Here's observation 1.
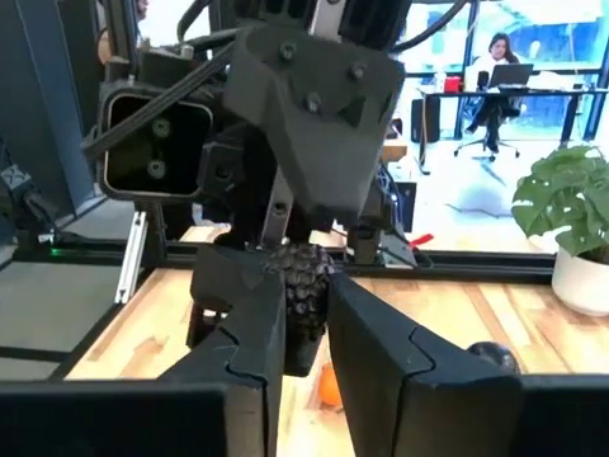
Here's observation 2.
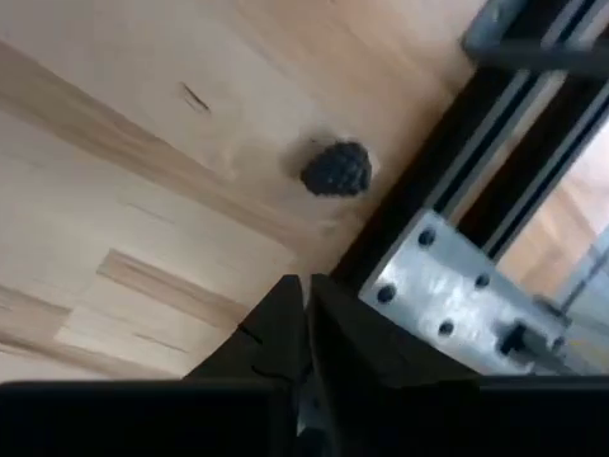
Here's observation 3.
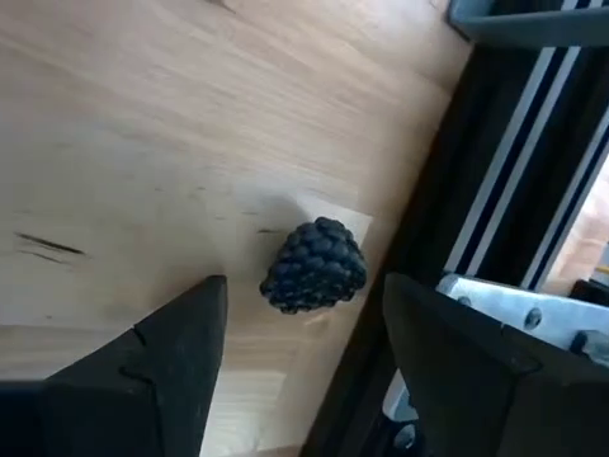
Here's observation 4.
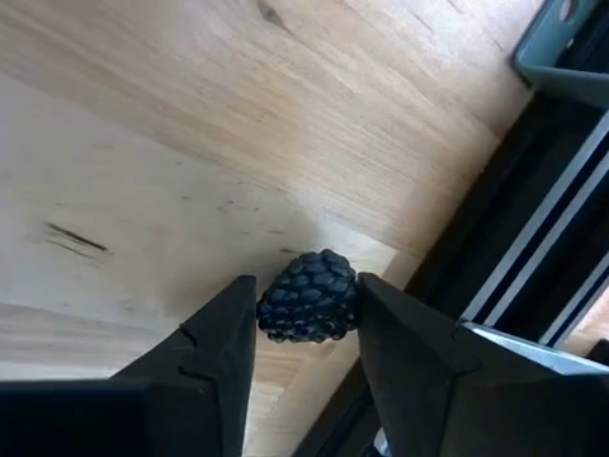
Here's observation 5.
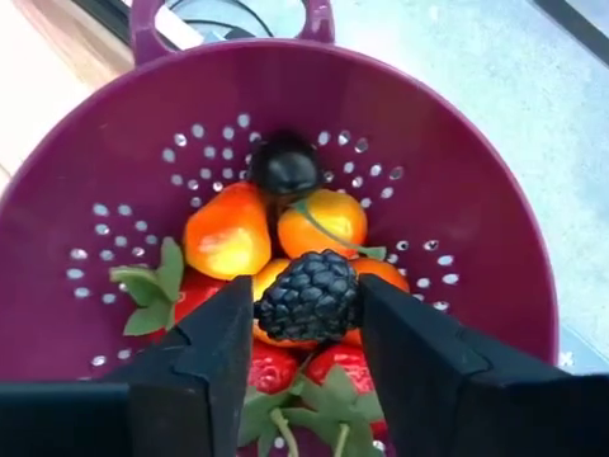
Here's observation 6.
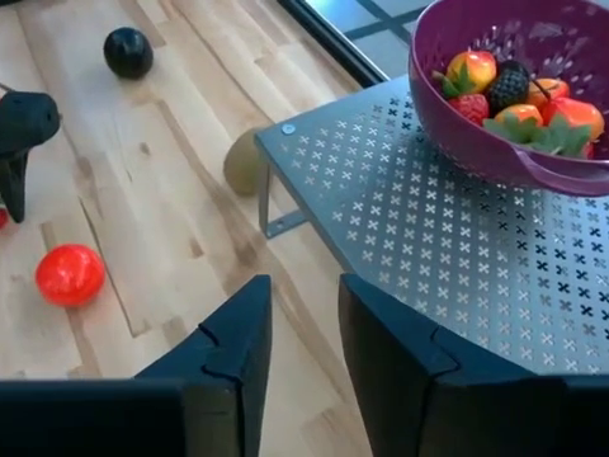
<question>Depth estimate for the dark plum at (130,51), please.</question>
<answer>48 cm</answer>
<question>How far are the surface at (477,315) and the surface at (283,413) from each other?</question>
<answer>17 cm</answer>
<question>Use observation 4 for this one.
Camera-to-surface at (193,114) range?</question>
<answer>8 cm</answer>
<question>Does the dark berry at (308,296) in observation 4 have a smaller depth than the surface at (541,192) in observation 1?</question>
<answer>Yes</answer>
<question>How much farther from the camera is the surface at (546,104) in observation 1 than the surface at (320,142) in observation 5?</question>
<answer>380 cm</answer>
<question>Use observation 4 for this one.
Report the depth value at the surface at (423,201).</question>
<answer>12 cm</answer>
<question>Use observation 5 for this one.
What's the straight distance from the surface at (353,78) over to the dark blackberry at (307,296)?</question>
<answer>6 cm</answer>
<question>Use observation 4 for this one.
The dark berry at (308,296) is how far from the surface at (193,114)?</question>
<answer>5 cm</answer>
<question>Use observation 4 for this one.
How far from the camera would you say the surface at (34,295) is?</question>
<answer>8 cm</answer>
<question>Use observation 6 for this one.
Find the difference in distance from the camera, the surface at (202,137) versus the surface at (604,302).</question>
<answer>22 cm</answer>
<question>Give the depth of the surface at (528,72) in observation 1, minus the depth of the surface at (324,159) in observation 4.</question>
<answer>375 cm</answer>
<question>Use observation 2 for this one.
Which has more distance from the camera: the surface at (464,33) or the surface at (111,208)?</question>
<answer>The surface at (464,33)</answer>
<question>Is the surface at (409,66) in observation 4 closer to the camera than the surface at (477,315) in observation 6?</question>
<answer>Yes</answer>
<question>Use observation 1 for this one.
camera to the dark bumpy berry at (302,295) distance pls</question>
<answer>11 cm</answer>
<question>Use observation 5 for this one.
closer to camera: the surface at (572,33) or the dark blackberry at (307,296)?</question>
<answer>The dark blackberry at (307,296)</answer>
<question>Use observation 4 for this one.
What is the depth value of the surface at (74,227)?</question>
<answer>8 cm</answer>
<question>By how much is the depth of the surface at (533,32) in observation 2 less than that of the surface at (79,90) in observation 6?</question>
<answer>31 cm</answer>
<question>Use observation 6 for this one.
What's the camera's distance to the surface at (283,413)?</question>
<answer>32 cm</answer>
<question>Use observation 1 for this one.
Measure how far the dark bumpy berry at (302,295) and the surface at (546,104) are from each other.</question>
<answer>458 cm</answer>
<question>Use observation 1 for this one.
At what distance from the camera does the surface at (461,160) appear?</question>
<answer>427 cm</answer>
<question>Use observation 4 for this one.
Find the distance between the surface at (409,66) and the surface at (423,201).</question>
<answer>4 cm</answer>
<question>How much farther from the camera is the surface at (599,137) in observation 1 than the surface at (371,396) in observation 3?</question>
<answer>394 cm</answer>
